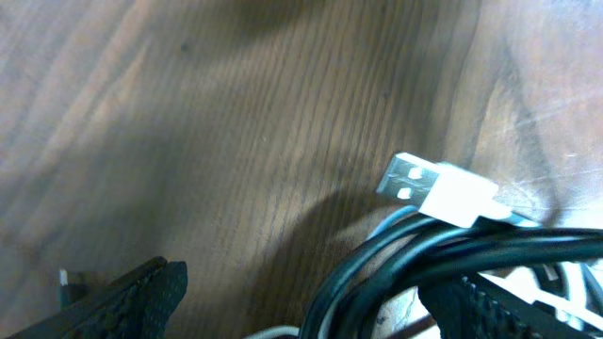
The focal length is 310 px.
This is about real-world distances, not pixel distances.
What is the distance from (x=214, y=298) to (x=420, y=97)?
0.133m

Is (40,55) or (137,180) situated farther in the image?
(40,55)

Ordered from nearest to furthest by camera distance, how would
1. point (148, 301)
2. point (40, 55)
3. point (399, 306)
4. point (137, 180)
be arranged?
point (148, 301), point (399, 306), point (137, 180), point (40, 55)

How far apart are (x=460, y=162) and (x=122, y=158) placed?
163mm

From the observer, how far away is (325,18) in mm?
165

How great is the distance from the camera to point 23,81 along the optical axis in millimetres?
170

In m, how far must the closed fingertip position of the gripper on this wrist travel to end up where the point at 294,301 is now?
0.040

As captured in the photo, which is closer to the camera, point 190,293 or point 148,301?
point 148,301

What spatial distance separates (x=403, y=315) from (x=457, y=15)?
150 millimetres

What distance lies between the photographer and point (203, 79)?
161 millimetres

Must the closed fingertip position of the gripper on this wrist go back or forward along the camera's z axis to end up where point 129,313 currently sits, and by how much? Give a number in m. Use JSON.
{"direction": "back", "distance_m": 0.022}

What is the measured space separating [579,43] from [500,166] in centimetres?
7.8

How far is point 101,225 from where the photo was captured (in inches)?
5.66

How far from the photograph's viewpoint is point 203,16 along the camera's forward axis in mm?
172

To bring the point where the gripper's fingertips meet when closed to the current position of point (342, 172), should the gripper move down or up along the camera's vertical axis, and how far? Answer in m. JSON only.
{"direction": "up", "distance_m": 0.032}

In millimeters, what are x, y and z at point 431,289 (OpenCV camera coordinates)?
(40, 38, 96)

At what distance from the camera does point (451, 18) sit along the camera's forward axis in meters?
0.159

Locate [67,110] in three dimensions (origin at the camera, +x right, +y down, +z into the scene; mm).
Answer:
(-127, -32, 163)

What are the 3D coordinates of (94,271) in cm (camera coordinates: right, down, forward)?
(-9.6, 4.6, 13.8)

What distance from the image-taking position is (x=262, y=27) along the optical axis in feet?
0.546

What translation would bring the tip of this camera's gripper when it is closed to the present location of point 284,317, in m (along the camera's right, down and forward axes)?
(-0.007, 0.028, 0.032)

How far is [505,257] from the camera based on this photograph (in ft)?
0.281

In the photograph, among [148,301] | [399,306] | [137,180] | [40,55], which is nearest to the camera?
[148,301]

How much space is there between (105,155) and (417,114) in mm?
157

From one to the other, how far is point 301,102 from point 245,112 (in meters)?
0.029

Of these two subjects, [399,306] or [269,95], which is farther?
[269,95]

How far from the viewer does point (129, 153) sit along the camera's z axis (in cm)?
15.3
